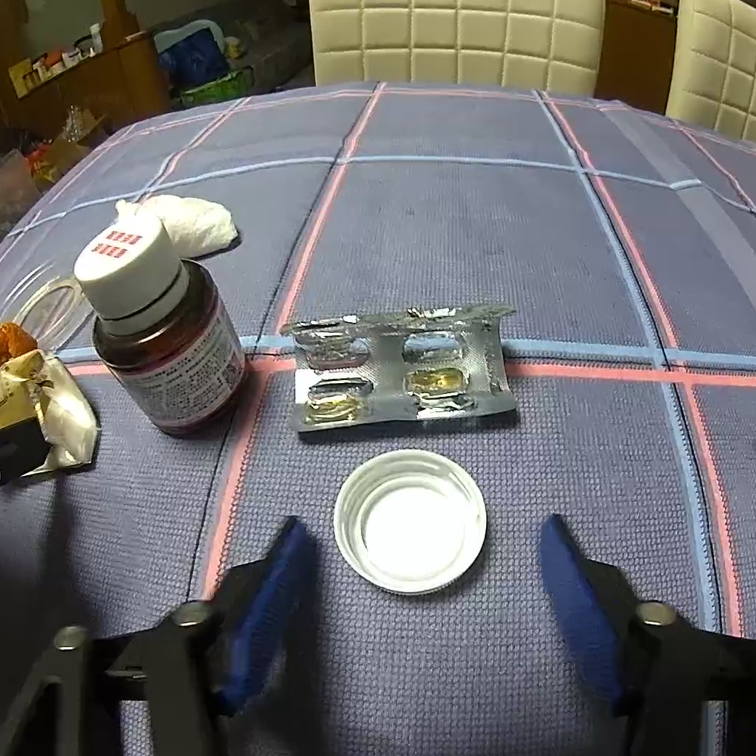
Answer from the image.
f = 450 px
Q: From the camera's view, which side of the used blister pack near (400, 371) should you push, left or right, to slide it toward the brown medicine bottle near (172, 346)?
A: right
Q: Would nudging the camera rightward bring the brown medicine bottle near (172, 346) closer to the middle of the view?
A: no
